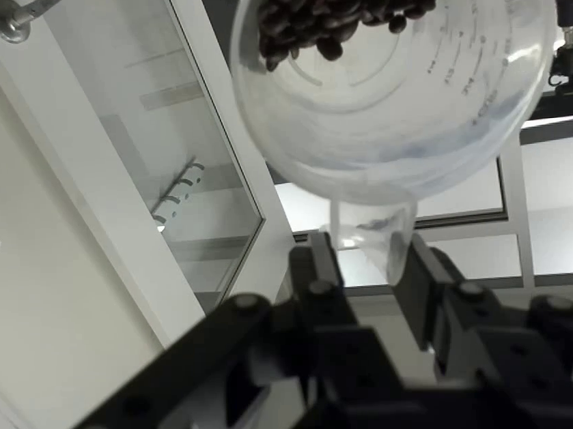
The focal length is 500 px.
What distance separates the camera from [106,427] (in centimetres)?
8.3

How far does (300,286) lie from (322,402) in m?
0.044

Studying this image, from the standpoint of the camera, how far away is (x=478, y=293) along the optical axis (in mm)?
128

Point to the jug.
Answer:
[399, 125]

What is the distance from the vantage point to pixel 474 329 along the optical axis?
105 millimetres

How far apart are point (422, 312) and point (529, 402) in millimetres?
56

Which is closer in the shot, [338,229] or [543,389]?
[543,389]

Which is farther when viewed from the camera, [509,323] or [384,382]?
[509,323]

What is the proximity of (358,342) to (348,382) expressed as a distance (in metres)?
0.012

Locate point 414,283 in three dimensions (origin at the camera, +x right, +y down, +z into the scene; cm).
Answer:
(3.6, 2.0, 14.4)

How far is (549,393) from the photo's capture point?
87 millimetres

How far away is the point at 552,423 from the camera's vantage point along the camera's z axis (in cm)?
7.7

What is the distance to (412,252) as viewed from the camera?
0.499 feet

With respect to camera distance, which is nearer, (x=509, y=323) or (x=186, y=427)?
(x=186, y=427)

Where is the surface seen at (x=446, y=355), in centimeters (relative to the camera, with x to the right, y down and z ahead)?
(3.9, 3.5, 12.6)

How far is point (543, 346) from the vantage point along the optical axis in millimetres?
99

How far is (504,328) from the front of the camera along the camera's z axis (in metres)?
0.107

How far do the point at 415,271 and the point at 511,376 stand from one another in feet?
0.175
